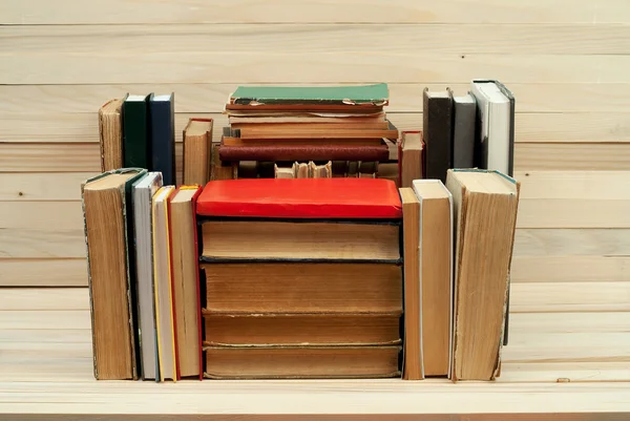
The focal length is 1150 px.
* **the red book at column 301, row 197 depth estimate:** 1.24 m
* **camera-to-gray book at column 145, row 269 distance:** 1.24 m
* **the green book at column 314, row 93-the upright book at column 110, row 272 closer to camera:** The upright book
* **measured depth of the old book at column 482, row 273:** 1.21 m
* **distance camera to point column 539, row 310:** 1.52 m
